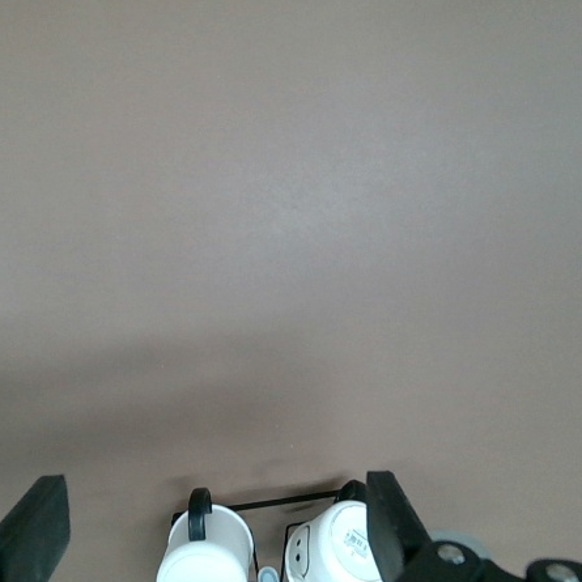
Q: The gripper tips — how far from the cup seen at (203, 570)? In m, please. Reply in plain English.
A: Measured at the fingertips, my distance to the cup seen at (203, 570) is 0.361 meters.
